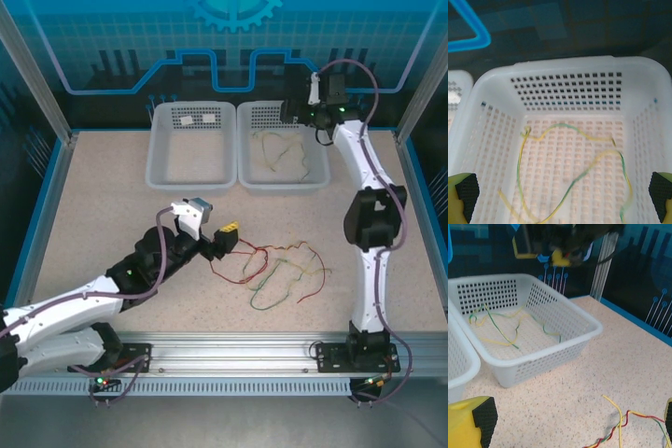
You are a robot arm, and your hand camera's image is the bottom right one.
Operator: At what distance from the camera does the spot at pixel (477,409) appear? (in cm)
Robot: 8.3
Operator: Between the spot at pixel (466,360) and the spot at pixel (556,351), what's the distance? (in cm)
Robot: 14.3
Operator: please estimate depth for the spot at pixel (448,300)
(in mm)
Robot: 452
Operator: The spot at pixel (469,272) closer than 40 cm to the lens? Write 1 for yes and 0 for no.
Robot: 0
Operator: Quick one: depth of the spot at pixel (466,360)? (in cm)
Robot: 33.6
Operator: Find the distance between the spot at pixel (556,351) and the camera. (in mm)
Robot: 371
